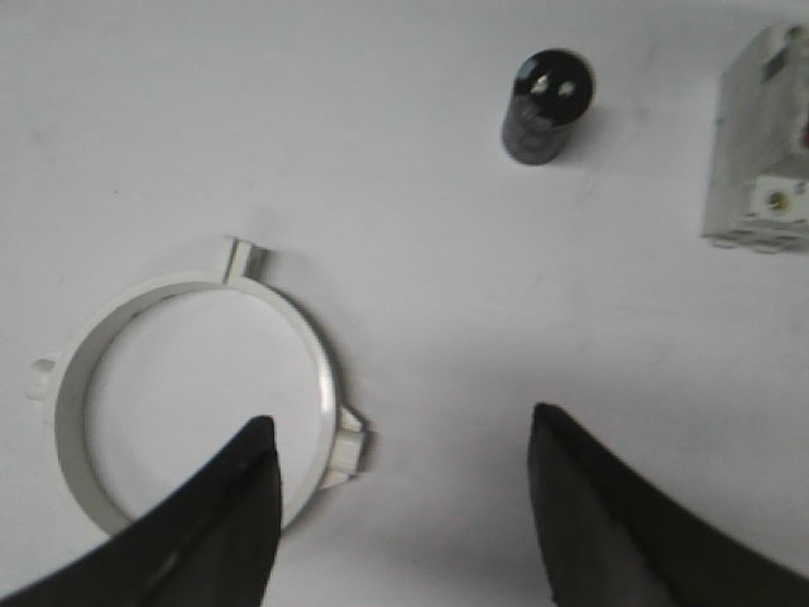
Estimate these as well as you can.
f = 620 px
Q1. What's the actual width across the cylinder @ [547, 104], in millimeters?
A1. around 26 millimeters

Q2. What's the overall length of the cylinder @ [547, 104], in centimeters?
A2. around 5.2 centimeters

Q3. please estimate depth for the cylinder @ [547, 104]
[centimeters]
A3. around 23.5 centimeters

